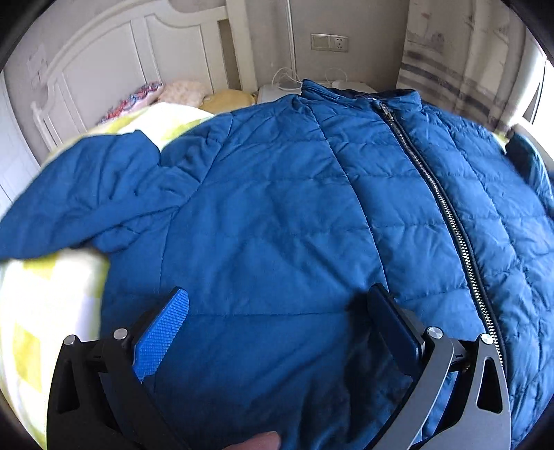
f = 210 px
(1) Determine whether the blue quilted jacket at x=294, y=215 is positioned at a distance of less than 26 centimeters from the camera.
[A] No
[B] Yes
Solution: B
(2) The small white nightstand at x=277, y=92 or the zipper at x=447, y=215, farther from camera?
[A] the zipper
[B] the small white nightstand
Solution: B
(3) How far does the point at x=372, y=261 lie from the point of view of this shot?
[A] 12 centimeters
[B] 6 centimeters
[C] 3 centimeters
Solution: A
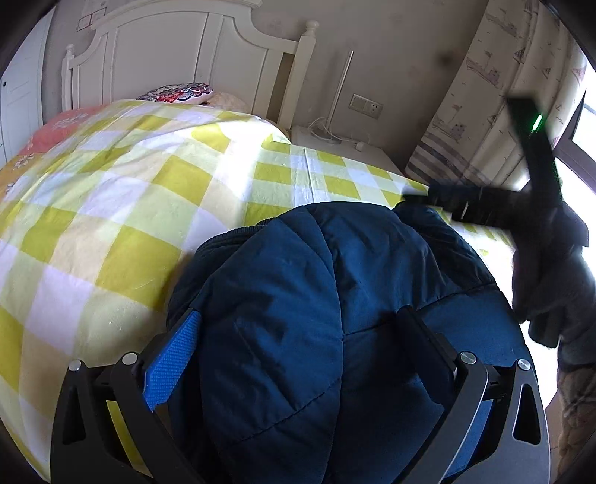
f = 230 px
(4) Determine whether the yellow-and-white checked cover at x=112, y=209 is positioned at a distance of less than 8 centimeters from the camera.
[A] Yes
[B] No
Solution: B
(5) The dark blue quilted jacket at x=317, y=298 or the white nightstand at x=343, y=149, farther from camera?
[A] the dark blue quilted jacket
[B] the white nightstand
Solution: B
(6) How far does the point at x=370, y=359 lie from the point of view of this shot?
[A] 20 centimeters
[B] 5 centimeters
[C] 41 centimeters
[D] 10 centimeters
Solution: D
